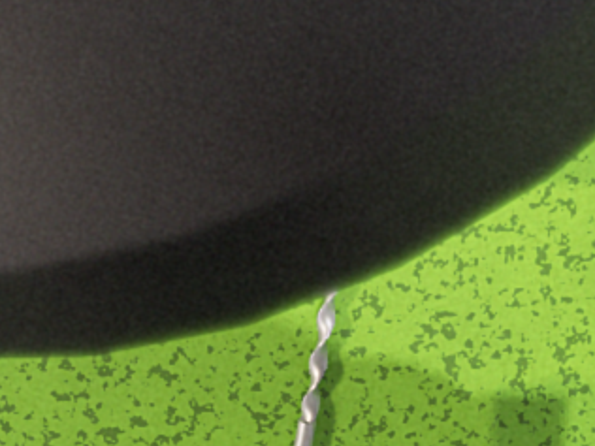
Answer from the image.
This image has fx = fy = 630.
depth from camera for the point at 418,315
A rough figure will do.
142 millimeters
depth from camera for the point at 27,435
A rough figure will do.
151 millimeters
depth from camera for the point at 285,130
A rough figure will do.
17 millimeters
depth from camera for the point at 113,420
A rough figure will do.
149 millimeters
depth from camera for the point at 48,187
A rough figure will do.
18 millimeters
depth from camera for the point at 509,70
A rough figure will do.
17 millimeters
